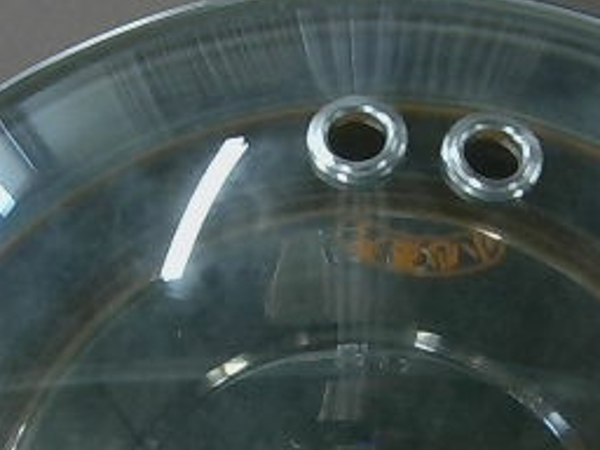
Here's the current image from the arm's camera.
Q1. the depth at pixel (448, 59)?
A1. 7.9 inches.

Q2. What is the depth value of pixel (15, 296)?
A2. 8.4 inches.

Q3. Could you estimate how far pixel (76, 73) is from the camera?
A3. 7.9 inches.

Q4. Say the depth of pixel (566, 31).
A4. 7.7 inches.

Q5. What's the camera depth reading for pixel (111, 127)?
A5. 8.1 inches.

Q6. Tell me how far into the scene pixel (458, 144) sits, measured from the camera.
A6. 8.3 inches.

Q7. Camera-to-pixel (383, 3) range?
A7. 7.8 inches.

